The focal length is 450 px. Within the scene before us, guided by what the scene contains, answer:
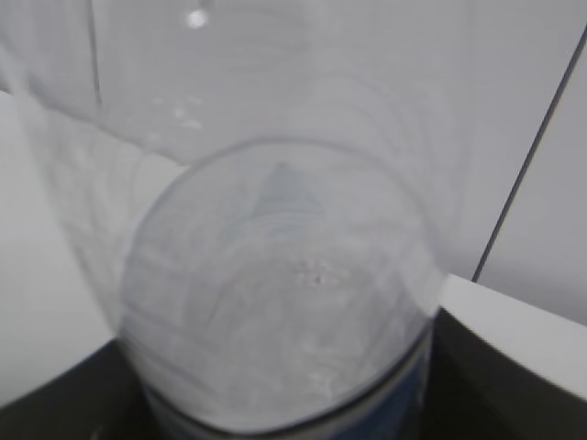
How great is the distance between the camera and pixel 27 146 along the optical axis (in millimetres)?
449

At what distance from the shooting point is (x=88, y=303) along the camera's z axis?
289mm

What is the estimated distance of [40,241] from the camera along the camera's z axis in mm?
333

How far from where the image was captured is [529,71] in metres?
0.277

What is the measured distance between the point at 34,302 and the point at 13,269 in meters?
0.038

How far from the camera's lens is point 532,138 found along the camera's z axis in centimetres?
29.4

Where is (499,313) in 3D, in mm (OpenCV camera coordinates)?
(144, 79, 321)

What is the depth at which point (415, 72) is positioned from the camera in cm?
30.4

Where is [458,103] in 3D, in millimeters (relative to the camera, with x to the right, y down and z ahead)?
(109, -67, 302)

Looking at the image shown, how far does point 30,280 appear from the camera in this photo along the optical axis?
30.0cm

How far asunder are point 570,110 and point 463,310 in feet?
0.484

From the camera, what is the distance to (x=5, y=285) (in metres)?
0.293

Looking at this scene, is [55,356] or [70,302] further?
[70,302]

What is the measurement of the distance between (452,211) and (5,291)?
0.312m

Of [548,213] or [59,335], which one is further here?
[548,213]

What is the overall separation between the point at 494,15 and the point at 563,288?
203 mm

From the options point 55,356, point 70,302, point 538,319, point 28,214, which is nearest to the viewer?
point 55,356
